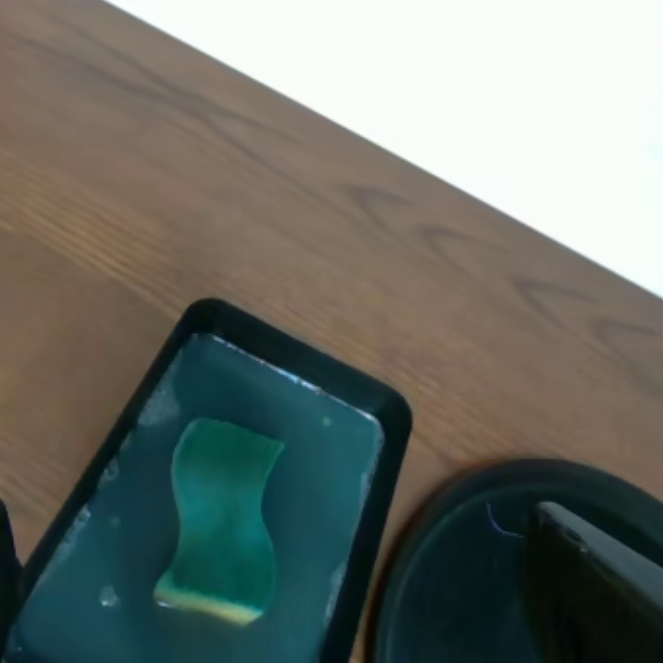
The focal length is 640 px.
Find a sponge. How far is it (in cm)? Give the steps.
Pixel: (216, 583)
Edge pixels: (211, 612), (237, 426)
Apparent size = sqrt((237 - 211)**2 + (612 - 426)**2) = 188 px
Actual size ~ 11.6 cm
Distance from the camera = focal length * actual size / apparent size = 640 * 11.6 / 188 = 39.5 cm
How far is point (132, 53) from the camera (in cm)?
69.5
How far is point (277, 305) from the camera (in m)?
0.550
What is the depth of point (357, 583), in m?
0.412
